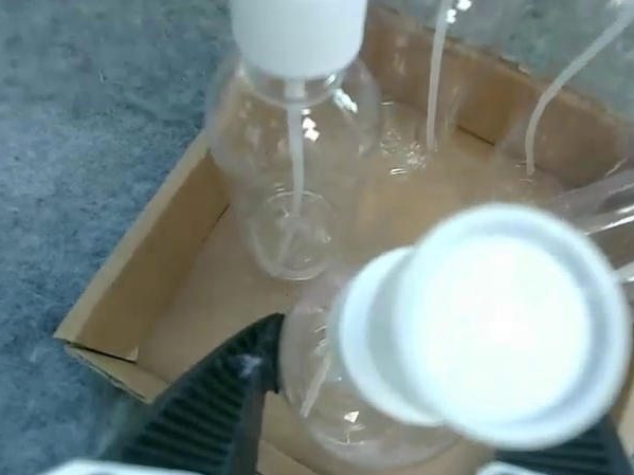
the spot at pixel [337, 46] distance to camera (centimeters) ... 7.8
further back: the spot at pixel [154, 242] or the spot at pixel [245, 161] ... spot at pixel [154, 242]
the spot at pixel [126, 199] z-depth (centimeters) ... 19.1
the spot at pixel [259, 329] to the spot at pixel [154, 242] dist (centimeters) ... 5.4
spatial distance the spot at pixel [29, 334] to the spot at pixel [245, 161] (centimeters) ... 11.9
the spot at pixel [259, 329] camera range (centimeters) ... 11.3
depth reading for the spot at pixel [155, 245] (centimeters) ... 15.0
